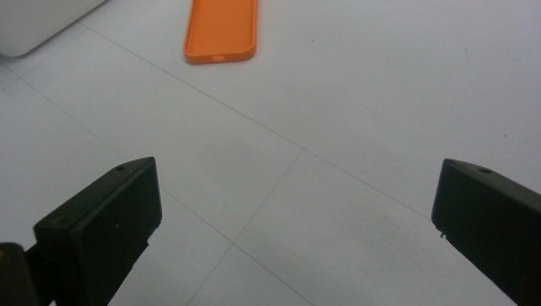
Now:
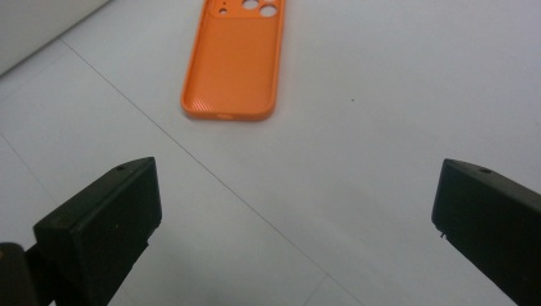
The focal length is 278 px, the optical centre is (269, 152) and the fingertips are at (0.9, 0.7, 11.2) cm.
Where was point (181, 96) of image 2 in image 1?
[184, 44]
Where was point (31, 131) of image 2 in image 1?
[61, 86]
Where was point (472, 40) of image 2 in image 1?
out of view
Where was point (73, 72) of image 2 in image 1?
[91, 44]
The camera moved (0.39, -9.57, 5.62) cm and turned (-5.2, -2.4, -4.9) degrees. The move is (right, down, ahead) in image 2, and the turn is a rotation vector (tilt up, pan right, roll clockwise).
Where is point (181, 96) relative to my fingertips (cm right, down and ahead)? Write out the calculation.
In image 1: (184, 44)
Lens distortion: small
Without the rotation = (184, 44) rotated by (5.2, 2.4, 4.9) degrees = (204, 9)
Disparity in y = 9 - 96 = -87 px
Pixels from centre = 9 - 152 = -143 px
Depth = (focal length * move down - pixels from centre * move ahead) / disparity = (278 * (-9.57) - (-143) * 5.62) / (-87) = (-2660.46 - (-803.66)) / (-87) = -1856.8 / (-87) = 21.3 cm
Right of the camera = (x - centre x) * depth / focal length = (181 - 269) * 21.3 / 278 = -6.7 cm
Down from the camera = (y - centre y) * depth / focal length = (96 - 152) * 21.3 / 278 = -4.3 cm
Offset = (right, down, depth) - fingertips = (-6.7, -4.3, 21.3) - (0.9, 0.7, 11.2) = (-7.6, -5.0, 10.1) cm
Would closing now pinch that exact spot? no
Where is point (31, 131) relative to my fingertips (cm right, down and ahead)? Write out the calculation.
In image 1: (61, 86)
Lens distortion: small
Without the rotation = (61, 86) rotated by (5.2, 2.4, 4.9) degrees = (80, 44)
Disparity in y = 44 - 131 = -87 px
Pixels from centre = 44 - 152 = -108 px
Depth = (focal length * move down - pixels from centre * move ahead) / disparity = (278 * (-9.57) - (-108) * 5.62) / (-87) = (-2660.46 - (-606.96)) / (-87) = -2053.5 / (-87) = 23.6 cm
Right of the camera ~ -20.5 cm
Down from the camera ~ -1.8 cm
Offset = (right, down, depth) - fingertips = (-20.5, -1.8, 23.6) - (0.9, 0.7, 11.2) = (-21.4, -2.5, 12.4) cm
Would closing now pinch that exact spot? no
